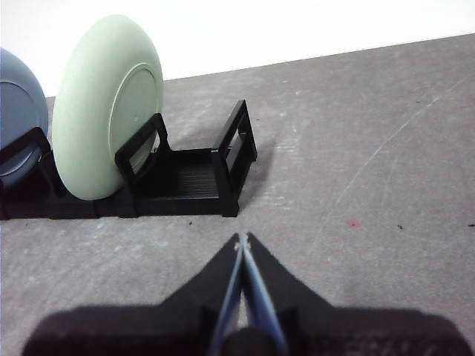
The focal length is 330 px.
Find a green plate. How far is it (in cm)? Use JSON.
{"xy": [107, 104], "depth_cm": 30.1}
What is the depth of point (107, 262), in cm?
32.0
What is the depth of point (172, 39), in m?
0.77
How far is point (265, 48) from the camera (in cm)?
74.3
